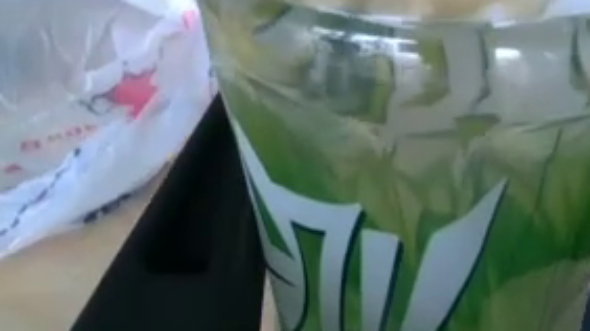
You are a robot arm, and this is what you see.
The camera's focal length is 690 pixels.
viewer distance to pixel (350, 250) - 3.5 inches
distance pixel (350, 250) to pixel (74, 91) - 20.6 inches
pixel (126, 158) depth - 16.5 inches
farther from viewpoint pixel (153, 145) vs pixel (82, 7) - pixel (82, 7)
